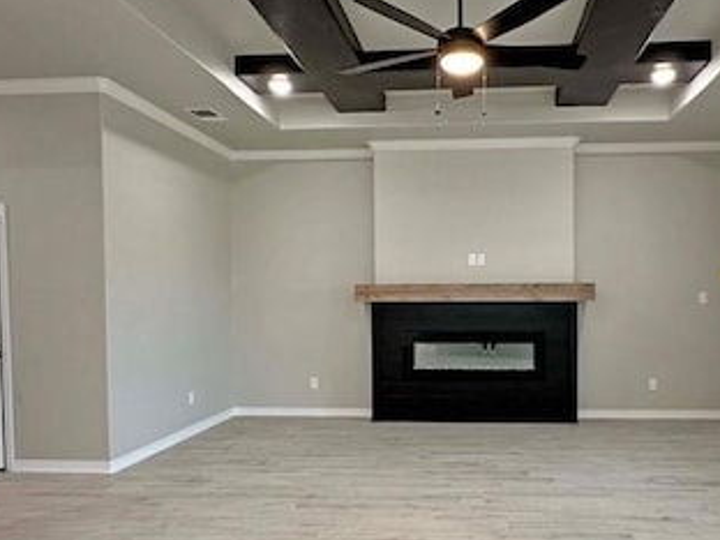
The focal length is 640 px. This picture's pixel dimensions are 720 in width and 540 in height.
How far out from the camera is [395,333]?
6635mm

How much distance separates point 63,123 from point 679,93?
195 inches

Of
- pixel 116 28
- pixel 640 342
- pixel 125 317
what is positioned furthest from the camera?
pixel 640 342

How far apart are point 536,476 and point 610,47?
9.88 ft

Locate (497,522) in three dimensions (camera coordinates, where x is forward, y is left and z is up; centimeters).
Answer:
(351, -81, -147)

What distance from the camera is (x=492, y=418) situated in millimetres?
6329

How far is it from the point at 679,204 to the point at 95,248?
18.0ft

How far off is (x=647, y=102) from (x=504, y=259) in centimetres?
203

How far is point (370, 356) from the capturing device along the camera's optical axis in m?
6.96

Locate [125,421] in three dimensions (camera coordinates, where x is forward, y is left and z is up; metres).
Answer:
(5.25, 1.80, -1.21)

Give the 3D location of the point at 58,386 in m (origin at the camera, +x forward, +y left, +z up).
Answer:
(5.14, 2.22, -0.91)

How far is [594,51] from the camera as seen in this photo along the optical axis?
4.25 m

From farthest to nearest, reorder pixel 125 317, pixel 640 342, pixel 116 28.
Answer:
1. pixel 640 342
2. pixel 125 317
3. pixel 116 28

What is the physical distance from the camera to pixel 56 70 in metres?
4.91

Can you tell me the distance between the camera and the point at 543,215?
6447 mm

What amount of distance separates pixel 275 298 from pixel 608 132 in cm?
395

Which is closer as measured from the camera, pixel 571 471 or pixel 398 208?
pixel 571 471

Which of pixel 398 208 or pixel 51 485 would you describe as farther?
pixel 398 208

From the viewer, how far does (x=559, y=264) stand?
21.0 ft

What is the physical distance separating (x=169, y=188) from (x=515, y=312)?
3.50 meters

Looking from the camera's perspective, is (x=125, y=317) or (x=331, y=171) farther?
(x=331, y=171)

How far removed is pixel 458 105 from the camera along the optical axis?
19.7 ft

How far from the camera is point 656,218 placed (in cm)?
642
